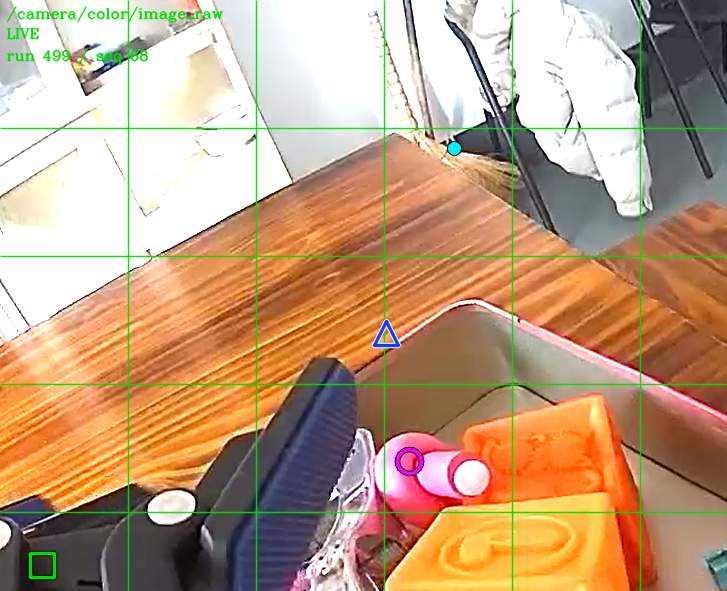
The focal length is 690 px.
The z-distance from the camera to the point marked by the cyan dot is 2.17 m.
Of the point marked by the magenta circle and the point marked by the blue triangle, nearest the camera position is the point marked by the magenta circle.
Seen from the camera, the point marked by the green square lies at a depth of 0.08 m.
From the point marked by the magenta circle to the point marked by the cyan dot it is 2.02 m.
